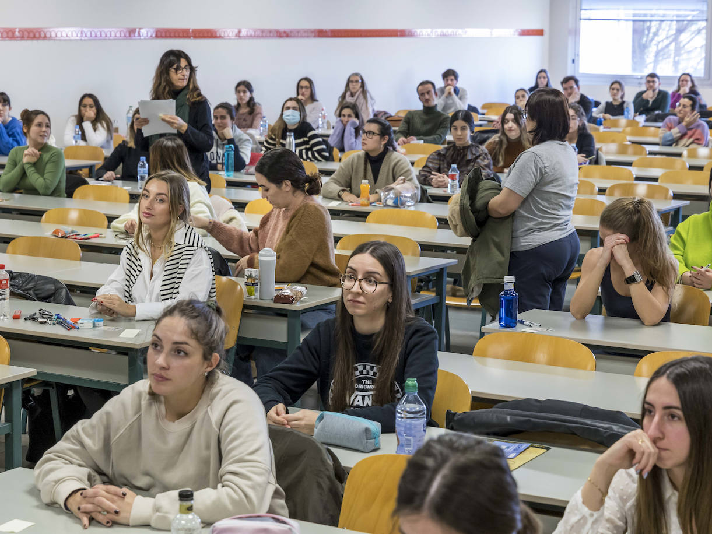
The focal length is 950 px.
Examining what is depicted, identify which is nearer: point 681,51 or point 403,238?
point 403,238

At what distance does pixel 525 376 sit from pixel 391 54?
1212 centimetres

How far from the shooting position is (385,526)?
2187 mm

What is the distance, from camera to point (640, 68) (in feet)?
58.6

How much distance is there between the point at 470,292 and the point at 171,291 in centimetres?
146

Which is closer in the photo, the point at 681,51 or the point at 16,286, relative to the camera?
the point at 16,286

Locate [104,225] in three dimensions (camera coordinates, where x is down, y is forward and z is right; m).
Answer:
(-0.25, 5.60, -1.49)

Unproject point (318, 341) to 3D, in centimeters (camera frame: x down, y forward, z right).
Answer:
(23, 296, -12)

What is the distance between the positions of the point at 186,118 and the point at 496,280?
253 cm

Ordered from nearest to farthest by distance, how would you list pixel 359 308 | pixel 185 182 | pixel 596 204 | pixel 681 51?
pixel 359 308
pixel 185 182
pixel 596 204
pixel 681 51

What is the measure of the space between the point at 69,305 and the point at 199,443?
6.68 ft

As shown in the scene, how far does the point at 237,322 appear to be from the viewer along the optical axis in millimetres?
4070

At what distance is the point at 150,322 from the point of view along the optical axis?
378 cm

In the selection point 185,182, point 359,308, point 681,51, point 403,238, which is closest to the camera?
point 359,308

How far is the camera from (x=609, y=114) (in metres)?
14.5

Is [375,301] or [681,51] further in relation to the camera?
[681,51]

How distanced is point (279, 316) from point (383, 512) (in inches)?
78.1

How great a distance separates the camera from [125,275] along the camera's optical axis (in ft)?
12.8

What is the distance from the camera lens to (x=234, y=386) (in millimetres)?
2348

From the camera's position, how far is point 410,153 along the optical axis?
950 centimetres

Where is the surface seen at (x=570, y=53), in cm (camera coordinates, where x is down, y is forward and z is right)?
(-420, 1864, 423)

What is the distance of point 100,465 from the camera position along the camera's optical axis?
235 cm

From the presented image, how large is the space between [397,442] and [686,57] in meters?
16.5
